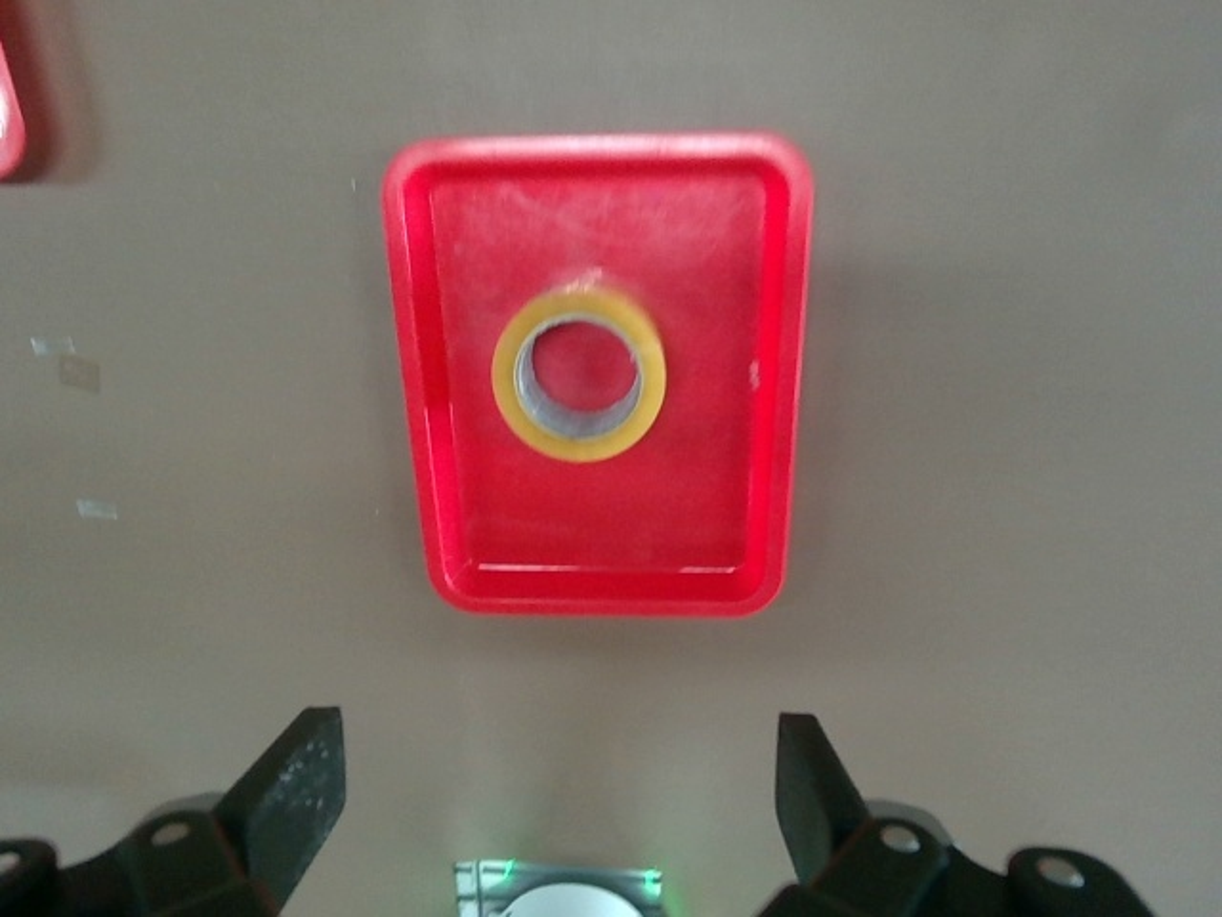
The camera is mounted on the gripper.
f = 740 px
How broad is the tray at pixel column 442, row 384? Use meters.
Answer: I'd put it at 0.269 m.
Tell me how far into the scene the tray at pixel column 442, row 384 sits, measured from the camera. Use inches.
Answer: It's roughly 20.5 in from the lens.
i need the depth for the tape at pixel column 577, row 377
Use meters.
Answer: About 0.524 m from the camera.
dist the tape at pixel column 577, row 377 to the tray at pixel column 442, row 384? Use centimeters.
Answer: About 9.6 cm, straight-line.
